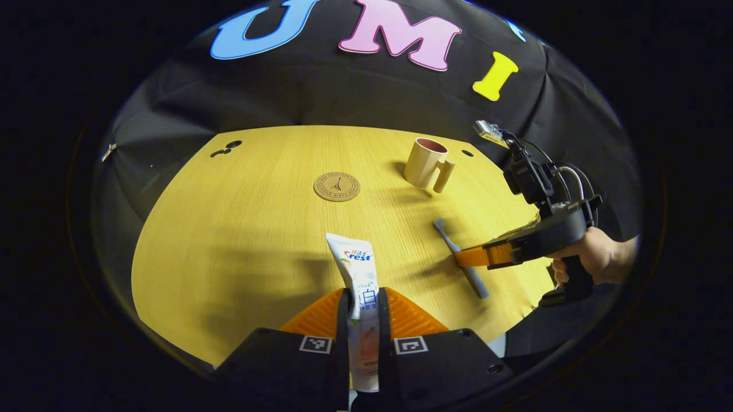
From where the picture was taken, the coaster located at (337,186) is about 0.345 meters away.
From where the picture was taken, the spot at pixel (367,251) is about 0.153 meters away.
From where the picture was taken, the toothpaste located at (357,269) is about 0.134 meters away.
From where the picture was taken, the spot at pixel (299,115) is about 0.505 meters away.
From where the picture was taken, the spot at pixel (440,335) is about 0.062 meters away.
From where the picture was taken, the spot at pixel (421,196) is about 0.369 meters away.
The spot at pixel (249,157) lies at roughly 0.380 meters from the camera.
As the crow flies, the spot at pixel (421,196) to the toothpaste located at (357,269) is 0.278 meters.
